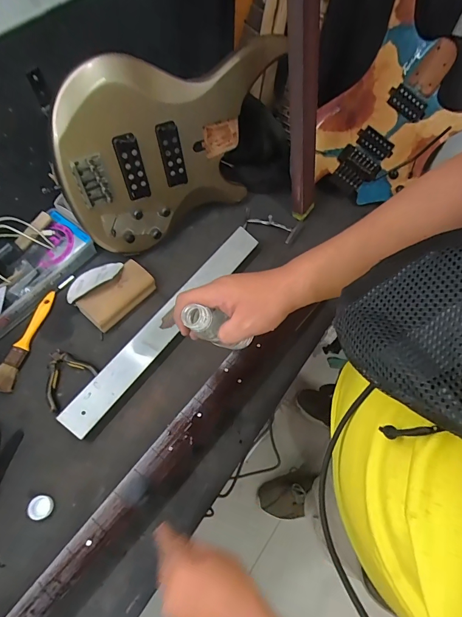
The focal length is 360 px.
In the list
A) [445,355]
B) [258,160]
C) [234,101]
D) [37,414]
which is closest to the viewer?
[445,355]

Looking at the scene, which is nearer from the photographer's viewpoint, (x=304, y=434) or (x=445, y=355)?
(x=445, y=355)

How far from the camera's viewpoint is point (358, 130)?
0.725 m

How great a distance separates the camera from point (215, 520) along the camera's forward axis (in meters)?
1.206

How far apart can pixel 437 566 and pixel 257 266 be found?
22.11 inches

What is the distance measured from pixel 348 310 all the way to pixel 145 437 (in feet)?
1.494

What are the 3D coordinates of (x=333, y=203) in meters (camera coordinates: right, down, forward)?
(0.234, -0.240, 0.818)

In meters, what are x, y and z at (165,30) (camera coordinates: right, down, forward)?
(-0.132, -0.561, 0.721)

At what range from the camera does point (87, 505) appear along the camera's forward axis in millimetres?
538

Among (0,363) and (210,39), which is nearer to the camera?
(0,363)

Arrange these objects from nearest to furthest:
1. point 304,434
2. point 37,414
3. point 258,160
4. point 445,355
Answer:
point 445,355
point 37,414
point 258,160
point 304,434

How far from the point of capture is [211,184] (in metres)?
0.739

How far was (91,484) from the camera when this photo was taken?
1.802ft

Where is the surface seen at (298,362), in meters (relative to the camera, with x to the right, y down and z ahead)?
(0.117, 0.095, 0.625)

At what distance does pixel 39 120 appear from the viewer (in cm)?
60.9

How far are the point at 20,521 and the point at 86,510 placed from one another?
92 mm

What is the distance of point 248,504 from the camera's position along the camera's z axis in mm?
1239

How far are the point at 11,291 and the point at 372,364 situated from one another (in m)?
0.628

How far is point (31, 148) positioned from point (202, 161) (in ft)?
1.003

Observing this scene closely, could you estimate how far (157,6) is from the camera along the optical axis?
0.684m

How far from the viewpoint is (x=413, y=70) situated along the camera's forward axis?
0.659m

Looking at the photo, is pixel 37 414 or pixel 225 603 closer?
pixel 225 603

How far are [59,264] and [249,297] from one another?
0.438 meters
